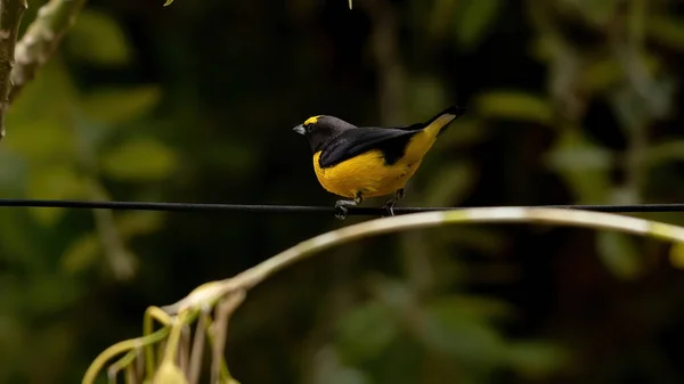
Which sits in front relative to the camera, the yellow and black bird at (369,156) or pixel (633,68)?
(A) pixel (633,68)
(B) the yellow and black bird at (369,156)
B
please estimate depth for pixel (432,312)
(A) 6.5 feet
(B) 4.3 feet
B
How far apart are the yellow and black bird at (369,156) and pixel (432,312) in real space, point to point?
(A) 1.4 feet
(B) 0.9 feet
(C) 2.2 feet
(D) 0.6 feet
A
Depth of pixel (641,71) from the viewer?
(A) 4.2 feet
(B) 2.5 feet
A
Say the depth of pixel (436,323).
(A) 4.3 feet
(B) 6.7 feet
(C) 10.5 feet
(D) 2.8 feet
A
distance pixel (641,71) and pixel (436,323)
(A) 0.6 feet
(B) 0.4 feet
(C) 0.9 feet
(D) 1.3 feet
C
